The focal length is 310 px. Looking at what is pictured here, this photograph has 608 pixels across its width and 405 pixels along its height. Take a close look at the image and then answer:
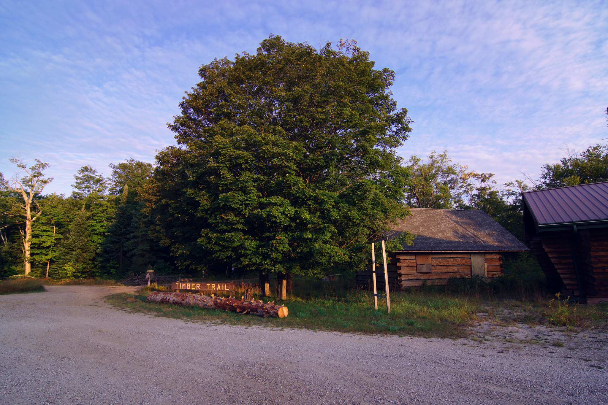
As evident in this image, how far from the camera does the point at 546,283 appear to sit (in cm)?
1500

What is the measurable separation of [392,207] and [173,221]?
12.0 meters

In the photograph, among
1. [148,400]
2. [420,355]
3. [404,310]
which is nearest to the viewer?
[148,400]

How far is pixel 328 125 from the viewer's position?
47.3ft

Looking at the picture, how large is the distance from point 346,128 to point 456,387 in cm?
1135

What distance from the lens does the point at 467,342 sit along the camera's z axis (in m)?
6.87

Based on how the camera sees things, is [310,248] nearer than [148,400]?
No

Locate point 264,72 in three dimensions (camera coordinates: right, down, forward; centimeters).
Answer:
(-215, -701, 1664)

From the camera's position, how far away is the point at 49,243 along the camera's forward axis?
136 feet

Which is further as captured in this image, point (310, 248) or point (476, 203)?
point (476, 203)

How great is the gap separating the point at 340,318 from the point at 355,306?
2062 millimetres

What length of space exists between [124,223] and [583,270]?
148ft

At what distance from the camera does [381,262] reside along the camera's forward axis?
44.8 ft

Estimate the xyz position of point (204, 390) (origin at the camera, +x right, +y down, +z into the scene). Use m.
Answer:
(-1.45, 2.76, 4.52)

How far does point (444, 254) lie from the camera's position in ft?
57.7

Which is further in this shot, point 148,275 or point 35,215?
point 35,215

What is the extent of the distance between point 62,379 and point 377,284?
1611cm

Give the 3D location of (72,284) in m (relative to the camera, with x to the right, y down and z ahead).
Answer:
(-24.55, 8.66, 32.75)

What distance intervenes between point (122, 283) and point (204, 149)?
23501 millimetres

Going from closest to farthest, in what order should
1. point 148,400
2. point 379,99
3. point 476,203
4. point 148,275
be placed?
1. point 148,400
2. point 379,99
3. point 148,275
4. point 476,203

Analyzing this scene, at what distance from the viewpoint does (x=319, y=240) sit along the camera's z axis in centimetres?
1198

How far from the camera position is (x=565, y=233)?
11617 mm

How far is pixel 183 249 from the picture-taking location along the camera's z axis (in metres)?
15.0
